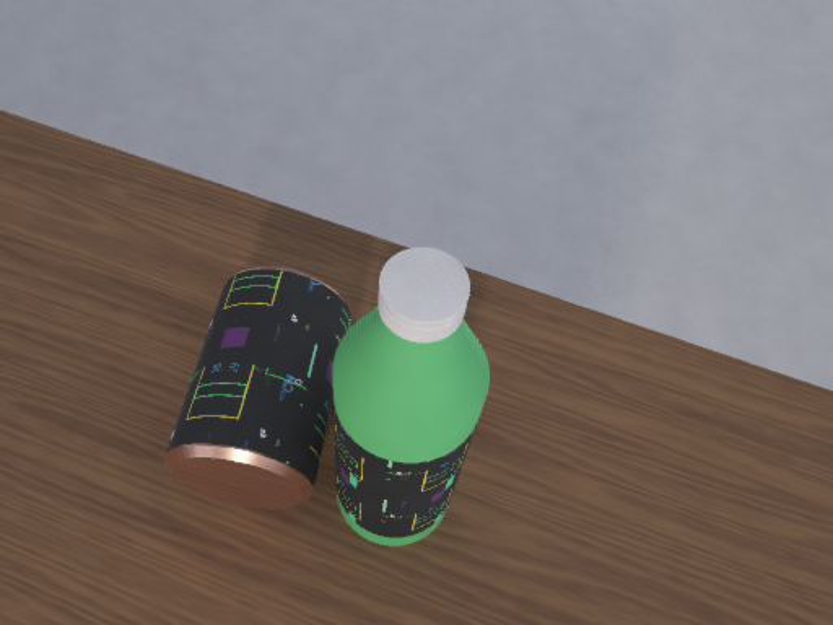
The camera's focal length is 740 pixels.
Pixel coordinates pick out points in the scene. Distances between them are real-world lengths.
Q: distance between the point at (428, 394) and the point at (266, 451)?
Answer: ~11.0 centimetres
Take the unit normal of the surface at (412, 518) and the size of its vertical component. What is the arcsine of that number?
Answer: ~0°
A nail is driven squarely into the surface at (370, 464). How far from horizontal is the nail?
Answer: ~0°
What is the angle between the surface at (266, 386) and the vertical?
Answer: ~77°
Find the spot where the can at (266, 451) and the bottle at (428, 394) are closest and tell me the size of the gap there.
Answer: ~0.8 centimetres
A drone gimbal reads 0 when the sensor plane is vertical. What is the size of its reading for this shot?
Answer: ~57°
